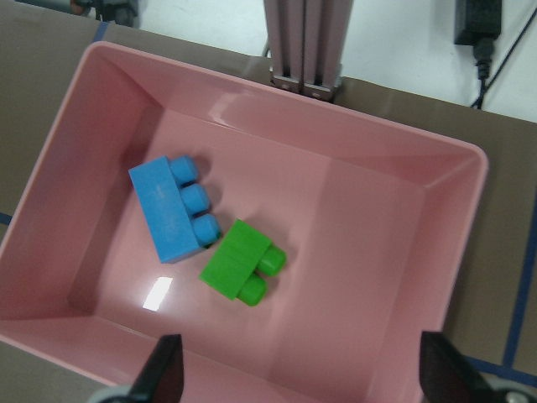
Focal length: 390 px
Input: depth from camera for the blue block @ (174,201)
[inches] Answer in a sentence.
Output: The camera sees the blue block @ (174,201) at a depth of 14.0 in.
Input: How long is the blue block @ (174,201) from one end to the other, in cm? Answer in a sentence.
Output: Taking its longest dimension, the blue block @ (174,201) measures about 9.5 cm.
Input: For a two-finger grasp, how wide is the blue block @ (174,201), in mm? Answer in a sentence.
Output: Measured across, the blue block @ (174,201) comes to 58 mm.
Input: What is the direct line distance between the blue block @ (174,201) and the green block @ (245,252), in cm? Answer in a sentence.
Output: distance from the blue block @ (174,201) to the green block @ (245,252) is roughly 8.0 cm
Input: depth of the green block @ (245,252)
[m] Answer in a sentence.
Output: The green block @ (245,252) has a depth from the camera of 0.348 m.
